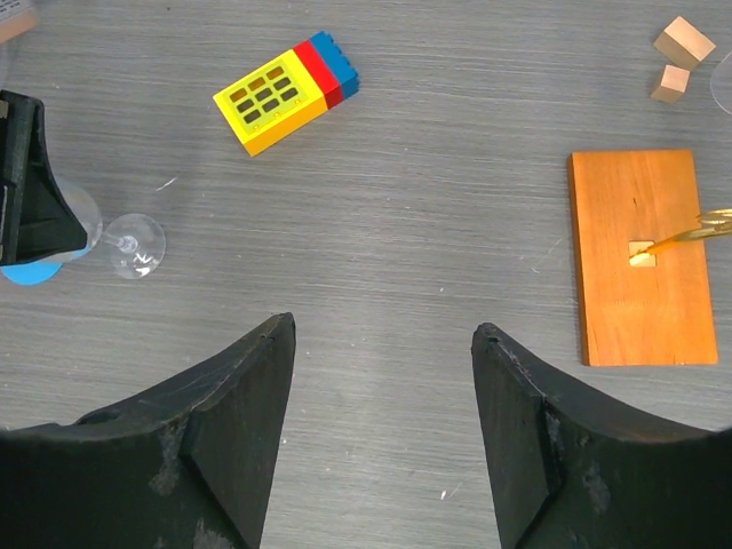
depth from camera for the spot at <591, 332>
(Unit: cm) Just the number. 45.2
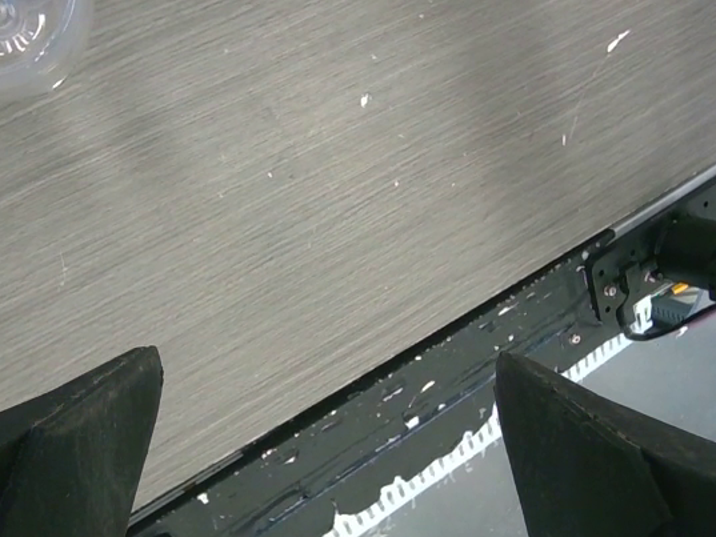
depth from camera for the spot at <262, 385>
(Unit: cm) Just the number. 40.9
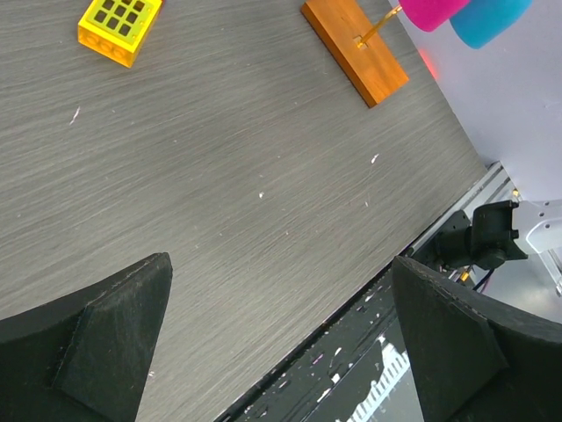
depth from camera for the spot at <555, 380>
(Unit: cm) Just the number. 5.8
